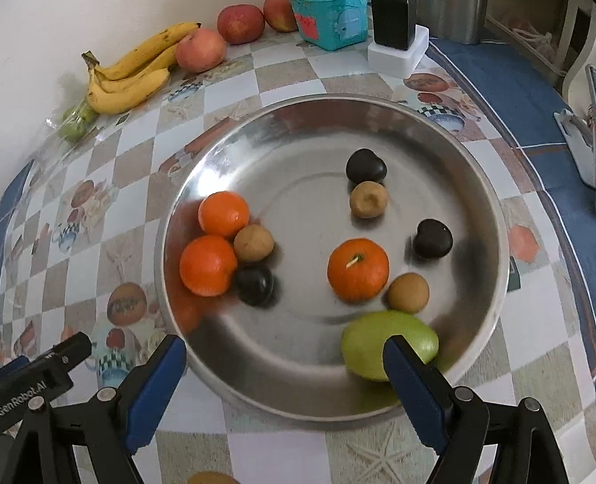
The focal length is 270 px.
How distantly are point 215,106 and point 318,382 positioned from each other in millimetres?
292

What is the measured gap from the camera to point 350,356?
0.442ft

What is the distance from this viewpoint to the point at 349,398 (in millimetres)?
132

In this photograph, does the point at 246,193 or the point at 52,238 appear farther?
the point at 52,238

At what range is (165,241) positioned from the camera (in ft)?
0.585

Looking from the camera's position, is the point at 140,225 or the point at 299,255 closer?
the point at 299,255

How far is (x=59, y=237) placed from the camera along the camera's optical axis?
265 mm

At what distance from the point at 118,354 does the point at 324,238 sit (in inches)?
7.87

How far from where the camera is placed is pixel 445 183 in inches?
6.98

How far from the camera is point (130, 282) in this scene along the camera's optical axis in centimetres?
21.0

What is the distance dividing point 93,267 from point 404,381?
0.295 meters

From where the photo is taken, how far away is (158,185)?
9.69 inches

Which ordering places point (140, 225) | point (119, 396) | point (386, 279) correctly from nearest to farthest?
1. point (119, 396)
2. point (386, 279)
3. point (140, 225)

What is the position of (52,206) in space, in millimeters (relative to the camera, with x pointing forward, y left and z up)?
(297, 382, 67)

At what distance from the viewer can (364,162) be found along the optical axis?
18.3 centimetres

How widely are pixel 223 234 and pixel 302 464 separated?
0.165 m

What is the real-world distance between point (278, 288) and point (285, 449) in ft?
0.362

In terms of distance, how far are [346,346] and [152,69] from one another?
1.485 ft

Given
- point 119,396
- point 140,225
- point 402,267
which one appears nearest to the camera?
point 119,396

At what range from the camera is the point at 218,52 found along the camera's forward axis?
0.980 ft

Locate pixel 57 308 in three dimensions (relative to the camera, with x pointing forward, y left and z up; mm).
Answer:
(220, 282, -72)

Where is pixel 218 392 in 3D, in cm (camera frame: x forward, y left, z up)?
(13.0, 4.4, -8.3)

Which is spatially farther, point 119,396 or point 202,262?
point 202,262
